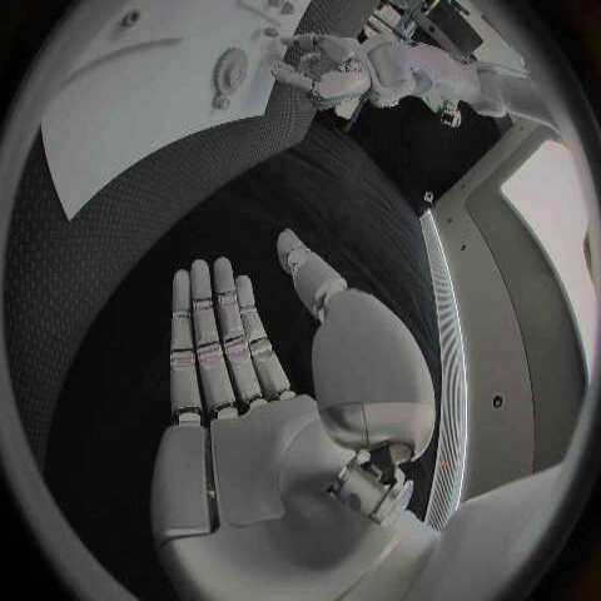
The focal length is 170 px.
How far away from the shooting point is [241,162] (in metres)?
0.348

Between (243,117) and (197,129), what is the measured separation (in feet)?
0.375

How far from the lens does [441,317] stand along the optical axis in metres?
1.441

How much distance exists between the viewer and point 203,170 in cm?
24.6

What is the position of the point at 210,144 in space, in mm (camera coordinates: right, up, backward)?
(-149, 217, -220)

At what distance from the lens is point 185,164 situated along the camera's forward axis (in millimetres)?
197

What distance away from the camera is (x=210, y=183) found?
0.957ft

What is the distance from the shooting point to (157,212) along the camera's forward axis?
0.195 metres

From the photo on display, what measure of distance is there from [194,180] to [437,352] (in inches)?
75.83

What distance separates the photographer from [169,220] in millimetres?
235

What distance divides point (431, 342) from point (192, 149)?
1809mm

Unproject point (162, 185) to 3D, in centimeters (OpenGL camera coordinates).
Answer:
(-19.9, 13.5, -17.6)

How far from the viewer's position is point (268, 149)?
0.440m

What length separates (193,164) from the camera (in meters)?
0.212

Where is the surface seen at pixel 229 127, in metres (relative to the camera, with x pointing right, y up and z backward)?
(-0.123, 0.255, -0.230)
